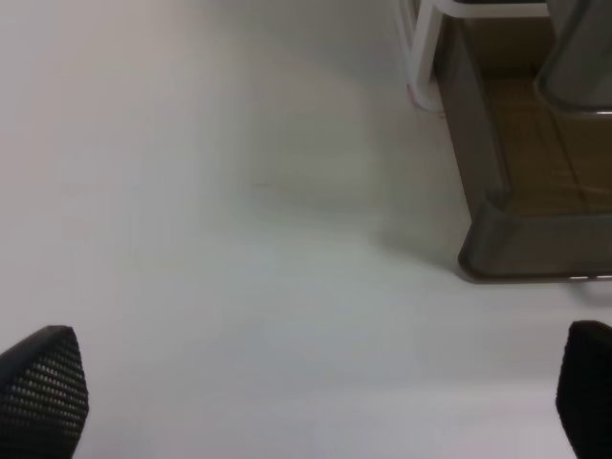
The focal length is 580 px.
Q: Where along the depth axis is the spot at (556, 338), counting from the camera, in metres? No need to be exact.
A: ~0.40 m
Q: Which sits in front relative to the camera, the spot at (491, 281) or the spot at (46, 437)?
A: the spot at (46, 437)
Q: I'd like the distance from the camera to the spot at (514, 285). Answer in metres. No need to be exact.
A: ~0.42 m
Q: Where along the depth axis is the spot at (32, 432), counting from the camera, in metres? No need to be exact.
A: ~0.10 m
